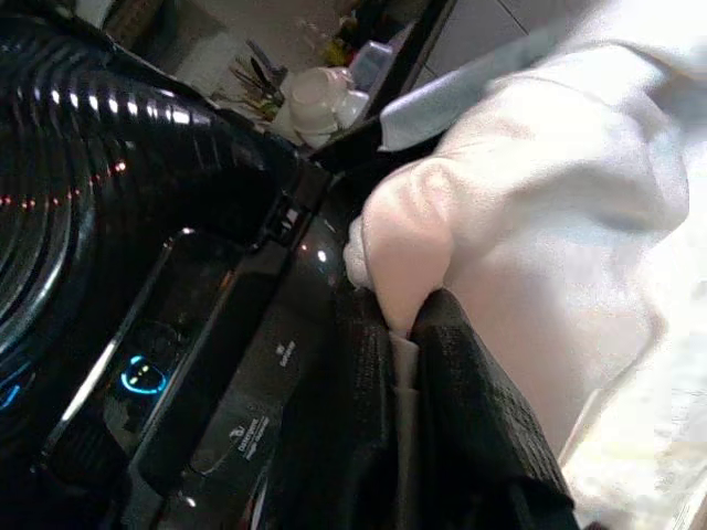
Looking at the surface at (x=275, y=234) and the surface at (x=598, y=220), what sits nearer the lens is the surface at (x=598, y=220).
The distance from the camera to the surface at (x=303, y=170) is 41.3 cm.
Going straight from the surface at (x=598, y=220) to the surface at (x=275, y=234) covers 31.7 cm.
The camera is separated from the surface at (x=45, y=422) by 33.6 cm.
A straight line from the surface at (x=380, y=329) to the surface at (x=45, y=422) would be 36.9 cm long.
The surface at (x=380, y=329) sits 7.4 cm from the camera.
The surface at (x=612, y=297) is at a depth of 12.5 cm.
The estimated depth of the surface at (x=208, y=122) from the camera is 38.2 cm.
